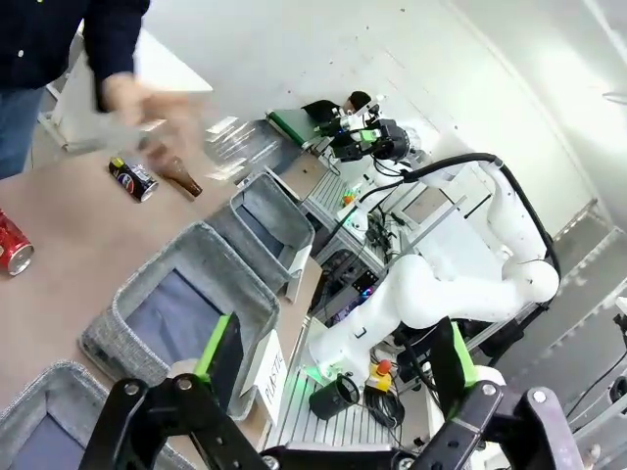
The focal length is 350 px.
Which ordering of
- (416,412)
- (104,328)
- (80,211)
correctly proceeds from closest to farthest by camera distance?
1. (104,328)
2. (80,211)
3. (416,412)

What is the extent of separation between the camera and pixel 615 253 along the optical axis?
214.8cm

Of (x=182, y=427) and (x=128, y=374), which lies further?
(x=128, y=374)

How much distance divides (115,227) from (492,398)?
60.2 centimetres

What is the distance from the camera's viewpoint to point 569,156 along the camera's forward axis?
2647 millimetres

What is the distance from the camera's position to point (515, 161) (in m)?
2.723

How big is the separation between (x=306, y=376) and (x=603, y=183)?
10.477ft

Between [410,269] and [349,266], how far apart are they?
1.000 m

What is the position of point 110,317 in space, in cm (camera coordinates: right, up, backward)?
(-24.1, -7.4, -35.2)

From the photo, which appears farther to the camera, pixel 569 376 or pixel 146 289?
pixel 569 376

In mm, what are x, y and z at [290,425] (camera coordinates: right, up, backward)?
(-69, -394, -743)

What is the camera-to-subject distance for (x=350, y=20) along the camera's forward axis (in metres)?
2.298

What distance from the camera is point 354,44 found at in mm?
2395

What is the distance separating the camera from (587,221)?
2.686 m

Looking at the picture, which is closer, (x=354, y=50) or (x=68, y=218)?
(x=68, y=218)

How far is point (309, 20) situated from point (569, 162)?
8.591ft

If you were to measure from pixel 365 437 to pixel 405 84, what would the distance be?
2526 millimetres

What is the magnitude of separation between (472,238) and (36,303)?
6.010ft

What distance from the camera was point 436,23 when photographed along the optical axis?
2.290 m

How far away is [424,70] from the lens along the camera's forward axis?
8.082ft

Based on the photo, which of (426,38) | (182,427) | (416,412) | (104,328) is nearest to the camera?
(182,427)

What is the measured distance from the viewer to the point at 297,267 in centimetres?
78.6

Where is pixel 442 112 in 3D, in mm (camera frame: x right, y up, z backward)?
(987, 1148, -2604)
